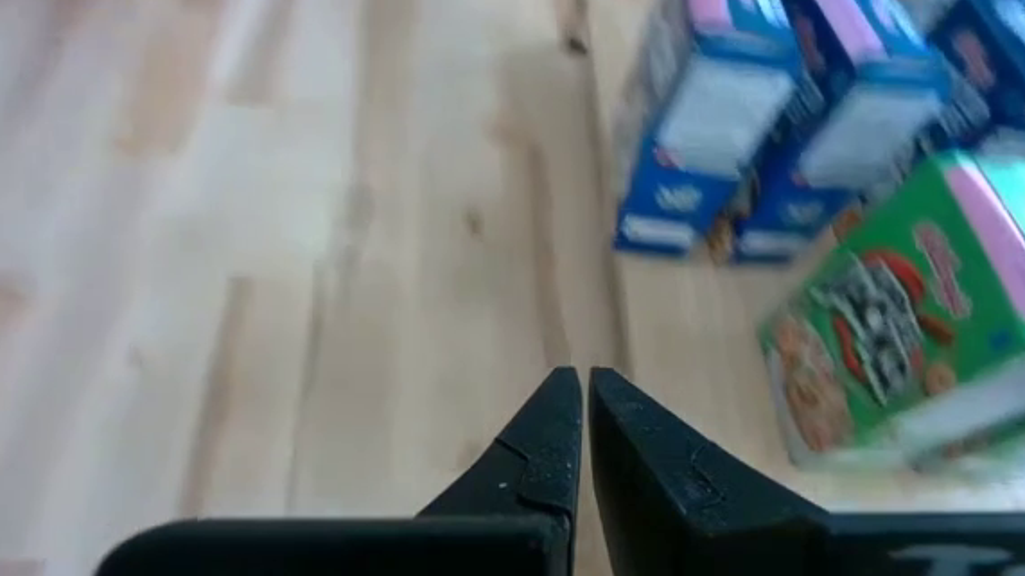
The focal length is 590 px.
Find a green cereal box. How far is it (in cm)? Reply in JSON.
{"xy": [943, 332], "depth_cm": 18.0}
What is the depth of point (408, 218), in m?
0.342
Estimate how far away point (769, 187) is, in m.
0.255
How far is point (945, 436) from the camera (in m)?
0.203
